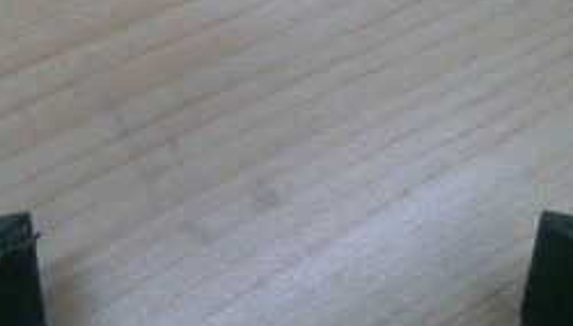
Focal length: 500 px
<question>How much distance separates the camera from the point at (x=175, y=255)?</question>
<answer>About 10.2 cm</answer>
<question>Give an estimate of the distance between the point at (x=21, y=166) and the point at (x=317, y=216).</question>
<answer>About 6.8 cm</answer>
<question>In the actual world, the point at (x=175, y=255) is how far from the point at (x=195, y=81)?</question>
<answer>About 4.5 cm</answer>
<question>The point at (x=24, y=35) from the point at (x=415, y=83), distance?</question>
<answer>About 10.1 cm</answer>
<question>What's the distance from my viewpoint to the point at (x=415, y=83)?</question>
<answer>About 13.0 cm</answer>
<question>Report the depth value at the point at (x=317, y=216).</question>
<answer>About 10.9 cm</answer>
<question>The point at (x=338, y=306) and the point at (x=24, y=35): which of them is farther from the lens?</question>
<answer>The point at (x=24, y=35)</answer>
